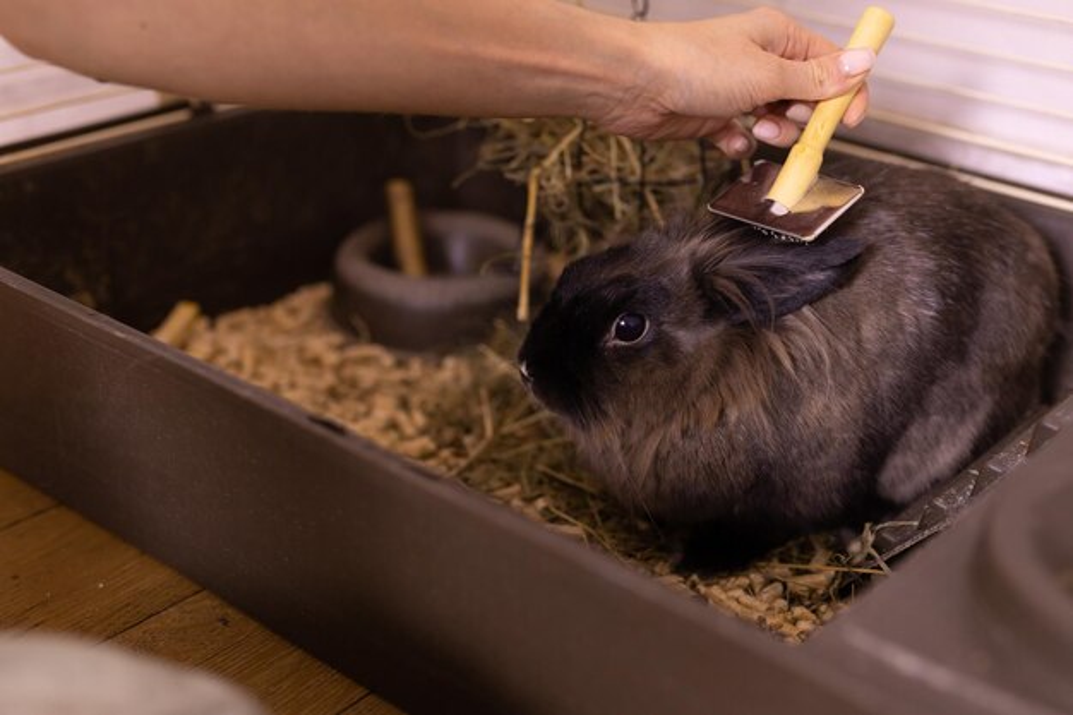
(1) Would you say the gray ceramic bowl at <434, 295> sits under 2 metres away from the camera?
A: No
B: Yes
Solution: B: Yes
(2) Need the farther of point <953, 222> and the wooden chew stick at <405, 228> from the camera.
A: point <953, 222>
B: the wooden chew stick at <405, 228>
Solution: B: the wooden chew stick at <405, 228>
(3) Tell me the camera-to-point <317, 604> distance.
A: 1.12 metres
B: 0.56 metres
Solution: A: 1.12 metres
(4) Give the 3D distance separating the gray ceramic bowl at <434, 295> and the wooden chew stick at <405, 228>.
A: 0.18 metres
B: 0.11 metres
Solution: B: 0.11 metres
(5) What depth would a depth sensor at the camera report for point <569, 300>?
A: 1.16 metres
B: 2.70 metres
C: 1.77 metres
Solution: A: 1.16 metres
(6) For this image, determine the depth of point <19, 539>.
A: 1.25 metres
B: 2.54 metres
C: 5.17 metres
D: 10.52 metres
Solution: A: 1.25 metres
